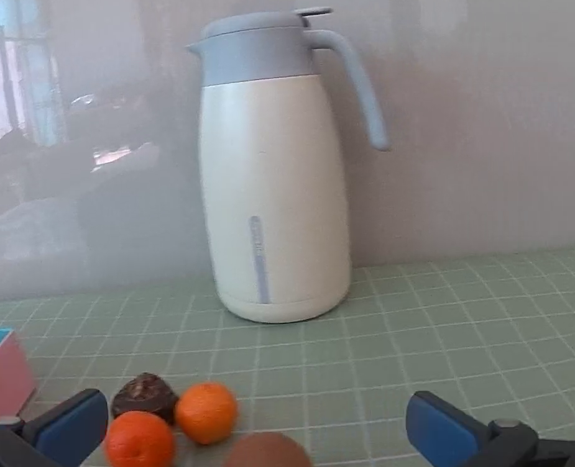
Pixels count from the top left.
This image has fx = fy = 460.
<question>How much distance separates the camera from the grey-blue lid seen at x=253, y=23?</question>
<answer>332 mm</answer>
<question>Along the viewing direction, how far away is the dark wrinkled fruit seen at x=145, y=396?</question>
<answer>276 mm</answer>
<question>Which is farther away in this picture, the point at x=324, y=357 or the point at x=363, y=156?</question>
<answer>the point at x=363, y=156</answer>
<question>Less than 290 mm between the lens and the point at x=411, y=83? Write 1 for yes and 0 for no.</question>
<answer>0</answer>
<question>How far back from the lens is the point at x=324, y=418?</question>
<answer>282 mm</answer>
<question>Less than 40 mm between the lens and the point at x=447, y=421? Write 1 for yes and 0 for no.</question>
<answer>0</answer>
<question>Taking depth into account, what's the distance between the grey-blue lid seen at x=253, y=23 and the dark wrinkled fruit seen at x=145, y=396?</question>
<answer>282 mm</answer>
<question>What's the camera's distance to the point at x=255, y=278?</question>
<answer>383 mm</answer>
